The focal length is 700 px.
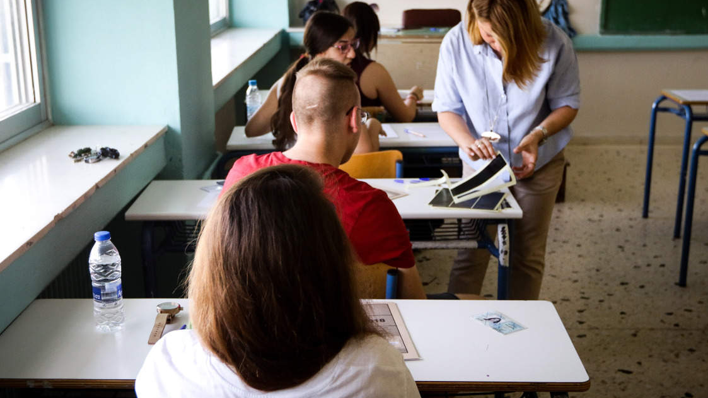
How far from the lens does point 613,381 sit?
2531mm

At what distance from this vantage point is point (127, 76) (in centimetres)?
252

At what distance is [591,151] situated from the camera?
19.8 ft

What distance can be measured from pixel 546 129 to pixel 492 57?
32 centimetres

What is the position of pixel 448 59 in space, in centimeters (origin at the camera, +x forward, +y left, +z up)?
(258, -35, 52)

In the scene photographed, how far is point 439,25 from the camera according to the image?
5.91m

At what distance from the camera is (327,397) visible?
0.91m

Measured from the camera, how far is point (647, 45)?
6.05m

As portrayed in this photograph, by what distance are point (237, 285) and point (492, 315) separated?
875mm

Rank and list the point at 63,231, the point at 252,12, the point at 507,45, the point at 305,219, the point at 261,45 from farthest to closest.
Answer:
the point at 252,12
the point at 261,45
the point at 507,45
the point at 63,231
the point at 305,219

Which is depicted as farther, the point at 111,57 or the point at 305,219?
the point at 111,57

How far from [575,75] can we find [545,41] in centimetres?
17

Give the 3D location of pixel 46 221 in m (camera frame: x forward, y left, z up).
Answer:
(1.64, 0.72, -0.05)

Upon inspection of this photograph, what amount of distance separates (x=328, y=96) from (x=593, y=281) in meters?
2.15

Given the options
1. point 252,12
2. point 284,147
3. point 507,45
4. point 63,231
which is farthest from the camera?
point 252,12

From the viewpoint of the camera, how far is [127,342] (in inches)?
58.3

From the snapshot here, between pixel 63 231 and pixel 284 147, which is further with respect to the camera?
pixel 284 147

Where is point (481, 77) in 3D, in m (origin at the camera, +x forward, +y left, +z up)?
(2.52, -0.46, 0.44)

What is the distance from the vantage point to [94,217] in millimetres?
2009

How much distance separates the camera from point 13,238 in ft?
4.99

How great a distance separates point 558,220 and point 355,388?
3.63 metres

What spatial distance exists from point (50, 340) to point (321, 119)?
0.83 m

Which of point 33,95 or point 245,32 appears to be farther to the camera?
point 245,32
